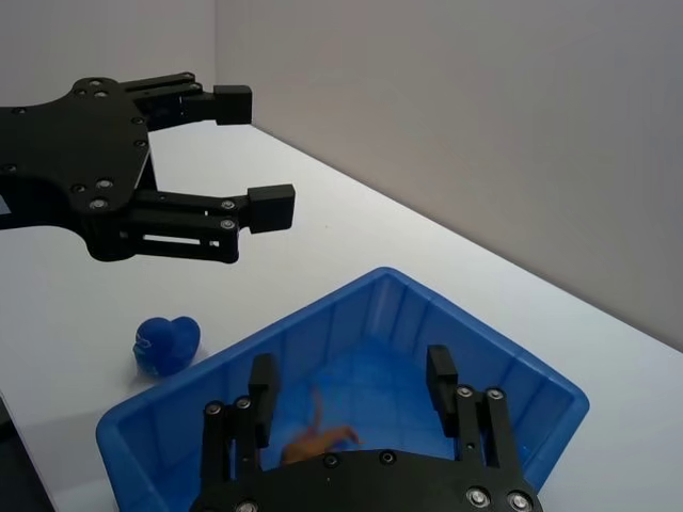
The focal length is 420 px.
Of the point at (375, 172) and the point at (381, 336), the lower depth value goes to the point at (381, 336).
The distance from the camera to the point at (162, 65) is 29 inches.
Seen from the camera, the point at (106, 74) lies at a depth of 27 inches.
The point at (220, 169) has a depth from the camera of 25 inches.
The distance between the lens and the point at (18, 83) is 24 inches.
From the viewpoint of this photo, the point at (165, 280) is 16 inches away.
